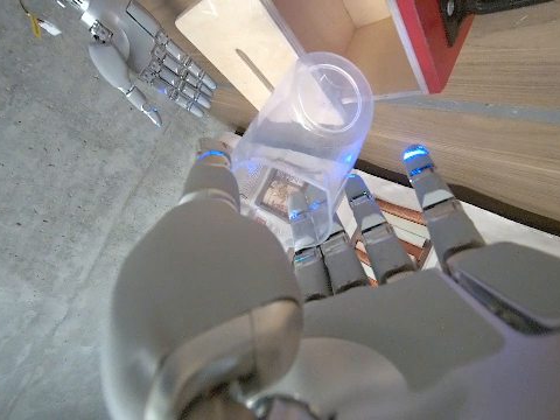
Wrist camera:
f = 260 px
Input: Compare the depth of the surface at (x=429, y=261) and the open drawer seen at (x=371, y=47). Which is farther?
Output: surface at (x=429, y=261)
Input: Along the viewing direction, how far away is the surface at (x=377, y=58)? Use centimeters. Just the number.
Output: 23.8
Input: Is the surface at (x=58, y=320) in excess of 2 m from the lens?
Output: no
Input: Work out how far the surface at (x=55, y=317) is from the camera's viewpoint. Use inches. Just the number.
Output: 34.6
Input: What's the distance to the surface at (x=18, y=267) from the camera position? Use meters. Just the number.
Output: 0.777
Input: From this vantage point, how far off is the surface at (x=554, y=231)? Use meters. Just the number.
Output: 0.404
